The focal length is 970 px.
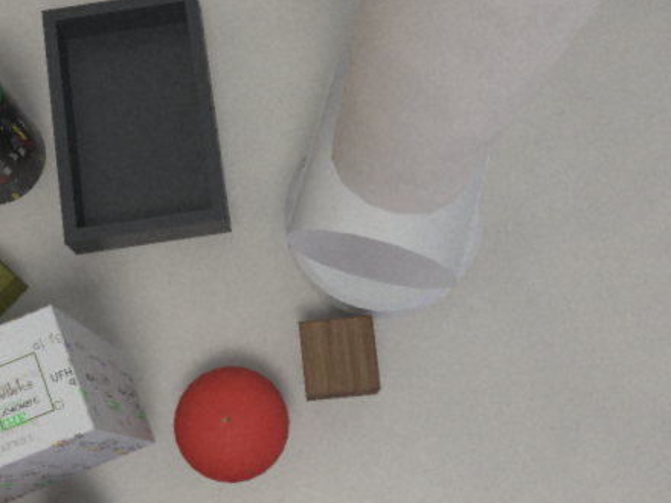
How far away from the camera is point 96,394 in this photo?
0.437 metres

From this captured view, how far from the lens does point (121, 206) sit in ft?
1.930

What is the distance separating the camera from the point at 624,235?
0.593m

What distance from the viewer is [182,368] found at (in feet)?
1.867

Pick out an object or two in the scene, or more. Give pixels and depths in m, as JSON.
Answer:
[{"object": "cube", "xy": [339, 357], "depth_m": 0.531}]

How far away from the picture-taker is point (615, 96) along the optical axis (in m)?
0.614

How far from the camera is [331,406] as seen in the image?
1.857 ft

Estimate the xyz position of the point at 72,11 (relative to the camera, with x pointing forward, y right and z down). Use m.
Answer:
(0.588, -0.162, -0.148)

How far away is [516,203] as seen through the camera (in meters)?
0.597

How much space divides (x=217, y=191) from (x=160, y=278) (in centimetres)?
6.6

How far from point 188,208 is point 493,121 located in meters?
0.299

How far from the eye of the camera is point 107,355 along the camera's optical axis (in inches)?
20.06

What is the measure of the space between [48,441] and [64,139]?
0.749ft

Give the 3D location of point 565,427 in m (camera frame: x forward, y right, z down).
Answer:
(0.566, 0.132, 0.102)
